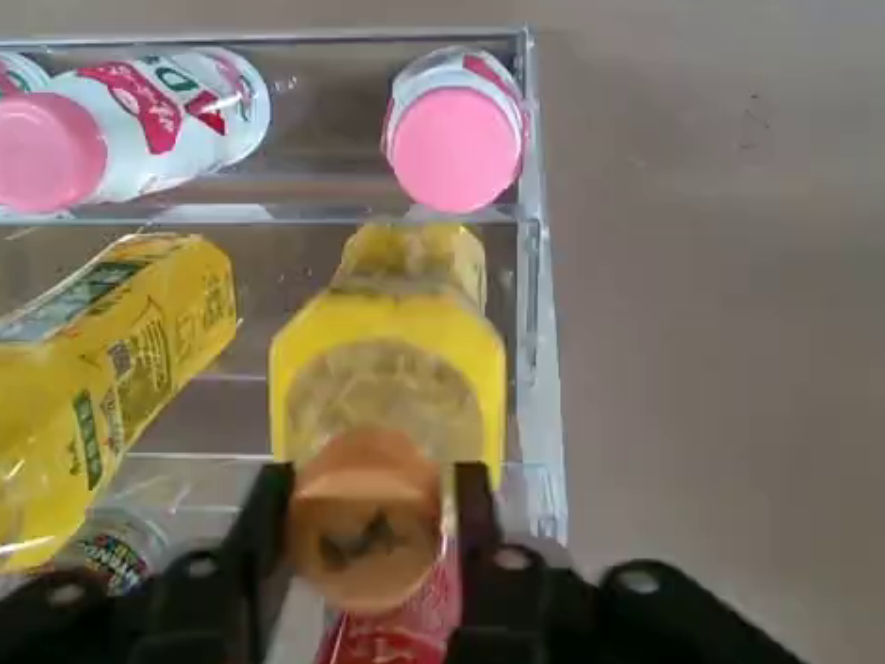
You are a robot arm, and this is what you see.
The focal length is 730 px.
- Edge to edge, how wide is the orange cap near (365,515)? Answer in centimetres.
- 2.7 cm
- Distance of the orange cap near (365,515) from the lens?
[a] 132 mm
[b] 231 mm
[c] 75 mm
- [a]
